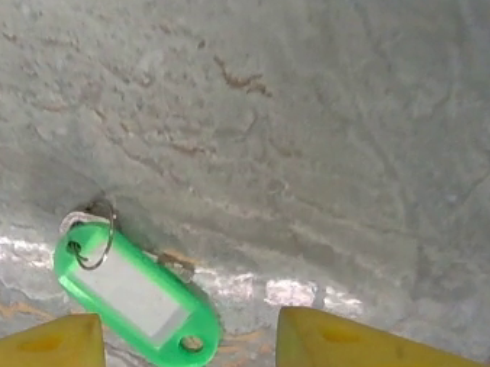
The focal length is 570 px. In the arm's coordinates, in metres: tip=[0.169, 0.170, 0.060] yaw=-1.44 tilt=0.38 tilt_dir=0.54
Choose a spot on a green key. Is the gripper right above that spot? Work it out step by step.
Green key: pixel (136, 305)
Spot straight below the gripper: (220, 246)
Gap right in the picture ≈ -0.021 m
Gap up in the picture ≈ -0.015 m
Picture right, in the arm's axes = (cos(yaw), sin(yaw)) = (cos(-1.44), sin(-1.44)) = (0.130, -0.991)
Picture up, in the arm's axes = (-sin(yaw), cos(yaw)) = (0.991, 0.130)
Move = gap right · picture right + gap up · picture up = -0.021 · (0.130, -0.991) + (-0.015) · (0.991, 0.130) = (-0.018, 0.019) m
New position = tip + move = (0.169, 0.170) + (-0.018, 0.019) = (0.151, 0.189) m
Length of the move = √((-0.018)² + 0.019²) = 0.026 m
Lined up (within 0.02 m)? 0.026 ≥ 0.02, so no
